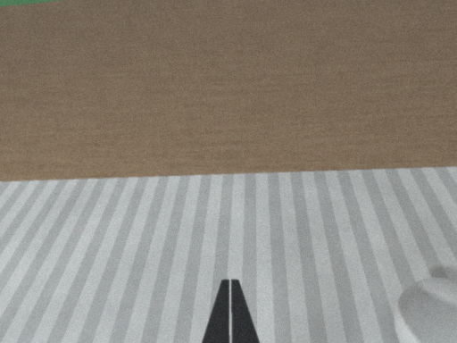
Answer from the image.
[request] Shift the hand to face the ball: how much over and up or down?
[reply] Right 8.3 centimeters, down 2.0 centimeters.
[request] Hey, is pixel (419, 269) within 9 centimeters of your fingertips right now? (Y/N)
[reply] N.
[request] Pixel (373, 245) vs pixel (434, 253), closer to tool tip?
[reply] Pixel (373, 245).
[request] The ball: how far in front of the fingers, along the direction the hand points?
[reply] 0.9 centimeters.
